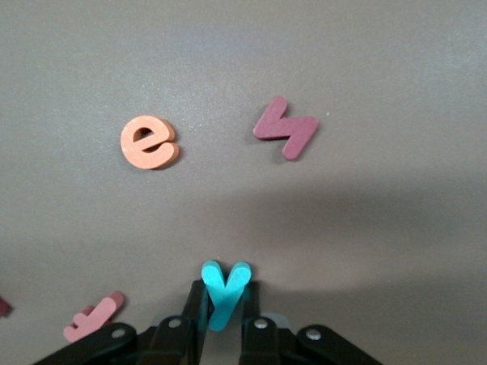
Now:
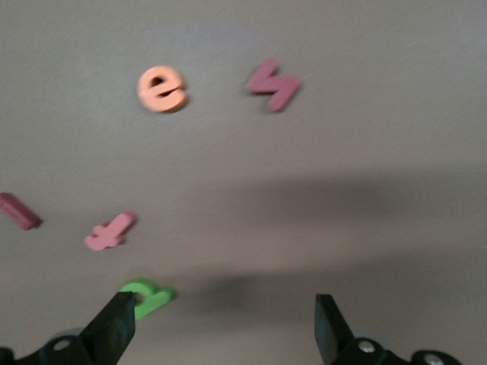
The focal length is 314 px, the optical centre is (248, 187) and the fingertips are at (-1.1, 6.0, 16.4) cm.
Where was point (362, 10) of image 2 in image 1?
[388, 28]
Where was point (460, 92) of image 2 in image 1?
out of view
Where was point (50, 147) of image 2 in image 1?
[20, 218]
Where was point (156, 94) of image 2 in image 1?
[143, 148]
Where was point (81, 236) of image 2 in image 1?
[60, 326]
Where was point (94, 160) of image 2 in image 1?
[73, 231]
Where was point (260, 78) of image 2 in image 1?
[269, 121]
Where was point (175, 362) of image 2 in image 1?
out of view
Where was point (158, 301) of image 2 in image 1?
out of view
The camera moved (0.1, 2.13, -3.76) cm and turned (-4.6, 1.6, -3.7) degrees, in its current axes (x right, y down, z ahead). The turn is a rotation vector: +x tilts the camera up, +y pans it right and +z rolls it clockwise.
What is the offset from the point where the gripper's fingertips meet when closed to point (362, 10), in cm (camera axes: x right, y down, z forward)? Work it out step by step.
Same point in image 1: (388, 28)
Lens distortion: small
Corrected for the turn = (388, 28) rotated by (4.6, -1.6, 3.7) degrees = (395, 7)
Shift in x = 395 - 362 = 33 px
Pixels from centre = 395 - 248 = 147 px
Depth = (focal length * move right - pixels from centre * move ahead) / shift = (314 * 0.1 - 147 * (-3.76)) / 33 = (31.4 - (-552.72)) / 33 = 584.12 / 33 = 17.7 cm
Right of the camera = (x - centre x) * depth / focal length = (362 - 248) * 17.7 / 314 = 6.4 cm
Down from the camera = (y - centre y) * depth / focal length = (10 - 187) * 17.7 / 314 = -10.0 cm
Offset = (right, down, depth) - fingertips = (6.4, -10.0, 17.7) - (-1.1, 6.0, 16.4) = (7.5, -16.0, 1.3) cm
Between the fingers? no
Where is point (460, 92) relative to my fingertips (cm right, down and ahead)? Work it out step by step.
Same point in image 1: out of view, so can't triangulate
Estimated depth ≈ 18.5 cm
Right of the camera ≈ 12.7 cm
Down from the camera ≈ -5.7 cm
Offset = (right, down, depth) - fingertips = (12.7, -5.7, 18.5) - (-1.1, 6.0, 16.4) = (13.8, -11.7, 2.1) cm
Between the fingers? no
